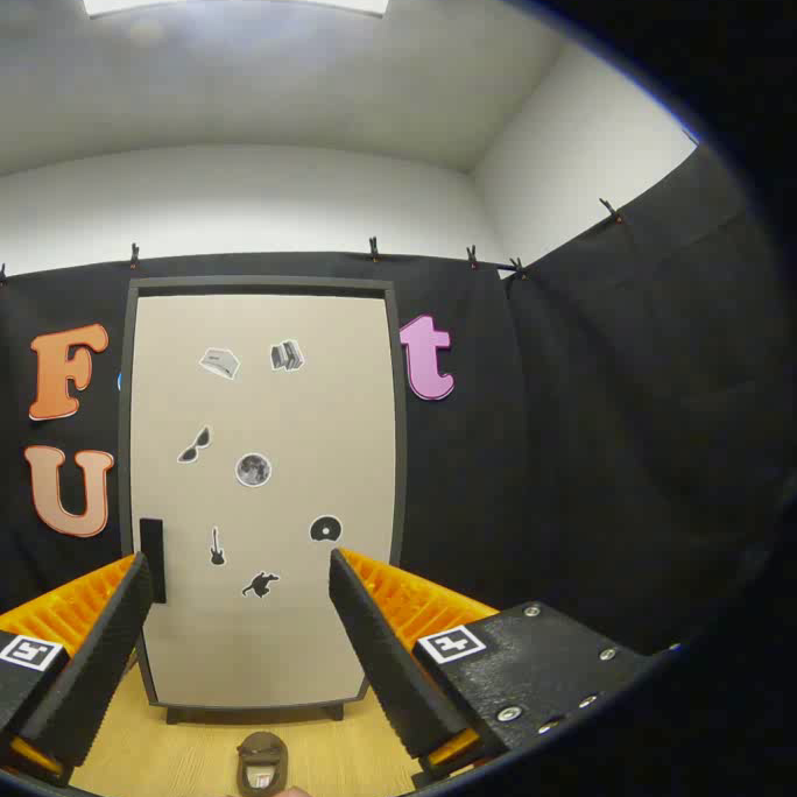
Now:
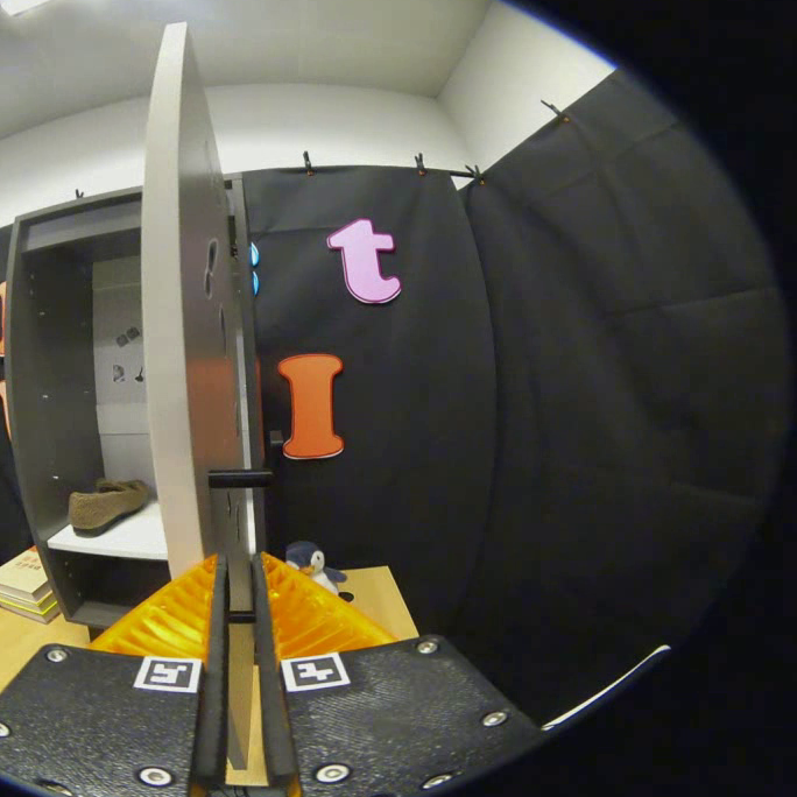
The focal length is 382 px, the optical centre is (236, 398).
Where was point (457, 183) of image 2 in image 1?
[502, 277]
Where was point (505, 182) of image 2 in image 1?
[548, 278]
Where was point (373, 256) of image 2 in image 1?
[433, 354]
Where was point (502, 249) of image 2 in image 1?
[540, 347]
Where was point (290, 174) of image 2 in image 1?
[357, 260]
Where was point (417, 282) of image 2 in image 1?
[467, 379]
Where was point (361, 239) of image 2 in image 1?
[424, 336]
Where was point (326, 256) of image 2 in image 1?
[390, 351]
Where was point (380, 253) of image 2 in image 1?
[438, 350]
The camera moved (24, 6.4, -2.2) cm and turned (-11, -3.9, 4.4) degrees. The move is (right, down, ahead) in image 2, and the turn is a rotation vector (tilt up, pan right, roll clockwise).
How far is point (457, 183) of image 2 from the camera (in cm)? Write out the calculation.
Same point in image 1: (502, 277)
Lens distortion: too large to triangulate
Estimated depth ~ 90.9 cm
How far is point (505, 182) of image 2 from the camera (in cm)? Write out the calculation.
Same point in image 1: (548, 278)
Lens distortion: too large to triangulate
Estimated depth ~ 76.0 cm
